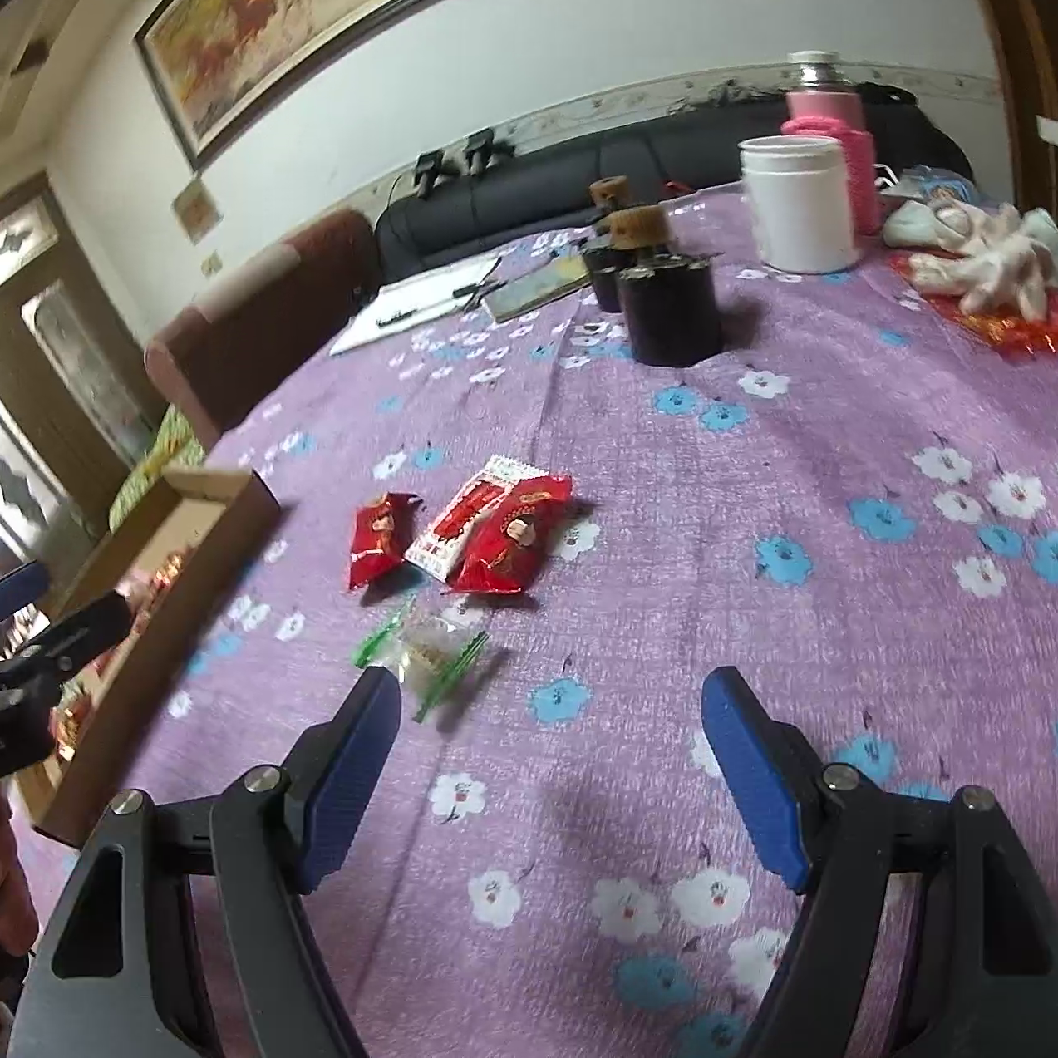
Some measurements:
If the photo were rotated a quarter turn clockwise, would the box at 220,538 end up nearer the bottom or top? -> Top
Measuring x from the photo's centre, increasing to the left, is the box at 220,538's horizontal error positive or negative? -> Positive
